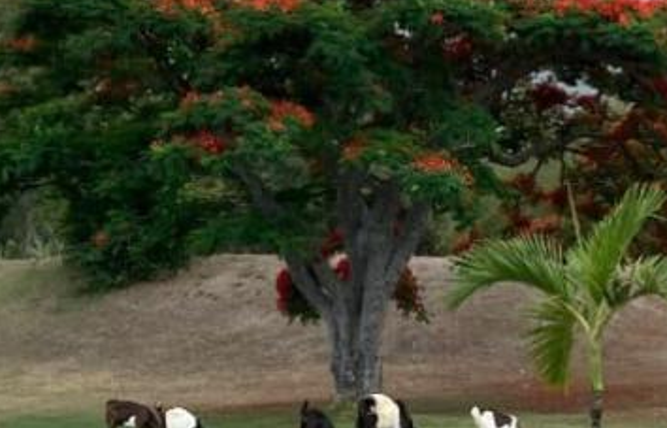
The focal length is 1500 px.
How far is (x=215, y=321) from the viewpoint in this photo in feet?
186

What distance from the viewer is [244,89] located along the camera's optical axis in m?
29.1

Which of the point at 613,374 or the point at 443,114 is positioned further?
the point at 613,374

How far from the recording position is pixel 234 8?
2972 centimetres

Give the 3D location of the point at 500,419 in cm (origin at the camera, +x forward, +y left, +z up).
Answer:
(2110, -232, -285)

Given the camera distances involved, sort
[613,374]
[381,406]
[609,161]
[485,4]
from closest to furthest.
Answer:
[381,406] < [485,4] < [609,161] < [613,374]

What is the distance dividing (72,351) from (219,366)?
6.12 metres

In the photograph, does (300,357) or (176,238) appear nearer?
(176,238)

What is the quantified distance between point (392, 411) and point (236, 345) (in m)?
33.3

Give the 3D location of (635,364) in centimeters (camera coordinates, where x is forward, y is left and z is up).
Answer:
(4919, -981, -488)

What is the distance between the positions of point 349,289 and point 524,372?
1505cm

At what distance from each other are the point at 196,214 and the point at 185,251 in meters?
2.08

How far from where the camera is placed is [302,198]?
32776 millimetres

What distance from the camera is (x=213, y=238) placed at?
30.3 meters

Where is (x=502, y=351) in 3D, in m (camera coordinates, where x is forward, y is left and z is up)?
(51.45, -5.73, -4.66)

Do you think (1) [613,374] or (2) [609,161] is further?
(1) [613,374]

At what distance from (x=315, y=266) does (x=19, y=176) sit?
718cm

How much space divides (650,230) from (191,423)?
57.1ft

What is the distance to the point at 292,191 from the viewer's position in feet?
107

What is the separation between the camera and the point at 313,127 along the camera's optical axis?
30.5 m

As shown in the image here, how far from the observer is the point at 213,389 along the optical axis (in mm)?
47428

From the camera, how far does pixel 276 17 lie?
95.7ft

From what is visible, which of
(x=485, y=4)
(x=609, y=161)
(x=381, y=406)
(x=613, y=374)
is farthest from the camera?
(x=613, y=374)
